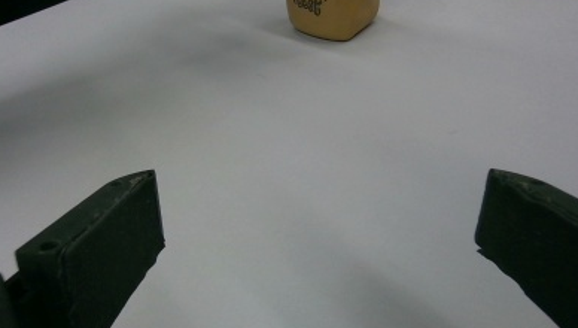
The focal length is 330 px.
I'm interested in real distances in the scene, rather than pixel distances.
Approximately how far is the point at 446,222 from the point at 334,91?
0.408ft

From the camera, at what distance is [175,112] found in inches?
10.04

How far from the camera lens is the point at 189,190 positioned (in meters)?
0.197

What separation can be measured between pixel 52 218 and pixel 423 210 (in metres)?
0.217

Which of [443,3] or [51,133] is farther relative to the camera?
[443,3]

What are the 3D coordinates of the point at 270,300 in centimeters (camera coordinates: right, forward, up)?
(-0.8, 14.5, -6.1)

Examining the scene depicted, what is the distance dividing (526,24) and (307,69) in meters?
0.180

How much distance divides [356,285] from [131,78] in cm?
27.5

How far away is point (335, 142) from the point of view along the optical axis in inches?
8.02

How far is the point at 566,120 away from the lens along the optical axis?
0.607 feet

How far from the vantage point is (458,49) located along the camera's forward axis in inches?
9.85

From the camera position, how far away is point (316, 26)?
28.2 centimetres

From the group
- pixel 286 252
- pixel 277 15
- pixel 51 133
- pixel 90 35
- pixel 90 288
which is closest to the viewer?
pixel 90 288

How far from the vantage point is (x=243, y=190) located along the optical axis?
19.0cm

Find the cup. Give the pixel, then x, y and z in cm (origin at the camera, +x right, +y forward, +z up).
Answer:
(332, 8), at (3.6, 26.4, 12.8)

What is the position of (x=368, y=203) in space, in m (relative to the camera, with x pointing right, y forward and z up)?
(0.042, 0.170, -0.021)

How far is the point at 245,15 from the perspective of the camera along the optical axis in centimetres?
36.0

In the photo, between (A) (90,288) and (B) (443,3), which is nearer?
(A) (90,288)
